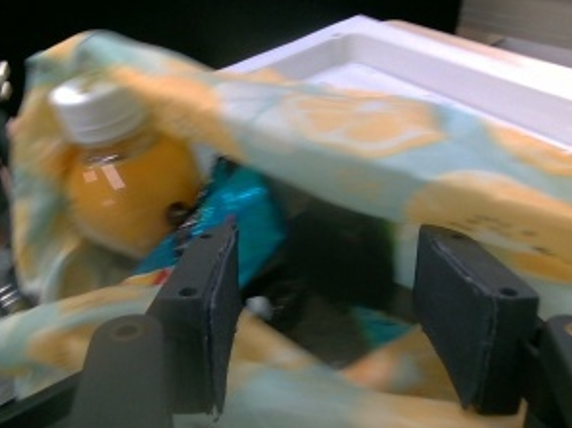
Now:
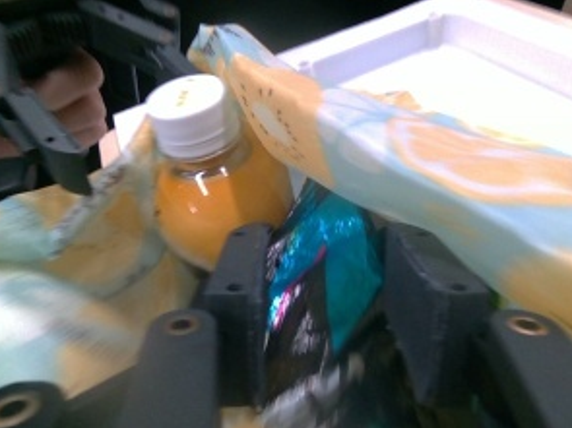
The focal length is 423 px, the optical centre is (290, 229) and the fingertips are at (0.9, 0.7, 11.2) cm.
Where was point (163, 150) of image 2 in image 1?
[72, 135]
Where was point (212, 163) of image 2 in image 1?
[122, 146]
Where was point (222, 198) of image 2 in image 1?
[136, 179]
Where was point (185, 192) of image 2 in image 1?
[97, 175]
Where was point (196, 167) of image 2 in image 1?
[107, 151]
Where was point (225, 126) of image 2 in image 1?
[130, 112]
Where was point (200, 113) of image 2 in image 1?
[103, 100]
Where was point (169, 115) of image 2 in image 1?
[73, 100]
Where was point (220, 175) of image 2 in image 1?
[131, 157]
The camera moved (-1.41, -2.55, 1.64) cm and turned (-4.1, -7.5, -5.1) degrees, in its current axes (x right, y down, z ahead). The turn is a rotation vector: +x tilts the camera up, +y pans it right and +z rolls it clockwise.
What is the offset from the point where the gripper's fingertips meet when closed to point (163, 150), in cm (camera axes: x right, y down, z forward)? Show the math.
Same point in image 1: (72, 135)
Lens distortion: small
With the camera's turn undone = (72, 135) rotated by (4.1, 7.5, 5.1) degrees = (144, 93)
Shift in y = 93 − 150 = -57 px
Pixels from centre = 93 − 229 = -136 px
Depth = (focal length × move down − pixels from centre × move ahead) ÷ shift = (423 × (-2.55) − (-136) × 1.64) ÷ (-57) = (-1078.65 − (-223.04)) ÷ (-57) = -855.61 ÷ (-57) = 15.0 cm
Right of the camera = (x − centre x) × depth ÷ focal length = (163 − 290) × 15.0 ÷ 423 = -4.5 cm
Down from the camera = (y − centre y) × depth ÷ focal length = (150 − 229) × 15.0 ÷ 423 = -2.8 cm
From the fingertips = (right, down, depth) − fingertips = (-4.5, -2.8, 15.0) − (0.9, 0.7, 11.2) = (-5.4, -3.5, 3.8) cm
Between the fingers? no
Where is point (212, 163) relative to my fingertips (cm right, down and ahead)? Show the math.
Same point in image 1: (122, 146)
Lens distortion: small
With the camera's turn undone = (122, 146) rotated by (4.1, 7.5, 5.1) degrees = (190, 106)
Shift in y = 106 − 163 = -57 px
Pixels from centre = 106 − 229 = -123 px
Depth = (focal length × move down − pixels from centre × move ahead) ÷ shift = (423 × (-2.55) − (-123) × 1.64) ÷ (-57) = (-1078.65 − (-201.72)) ÷ (-57) = -876.93 ÷ (-57) = 15.4 cm
Right of the camera = (x − centre x) × depth ÷ focal length = (212 − 290) × 15.4 ÷ 423 = -2.8 cm
Down from the camera = (y − centre y) × depth ÷ focal length = (163 − 229) × 15.4 ÷ 423 = -2.4 cm
From the fingertips = (right, down, depth) − fingertips = (-2.8, -2.4, 15.4) − (0.9, 0.7, 11.2) = (-3.7, -3.1, 4.2) cm
Between the fingers? no
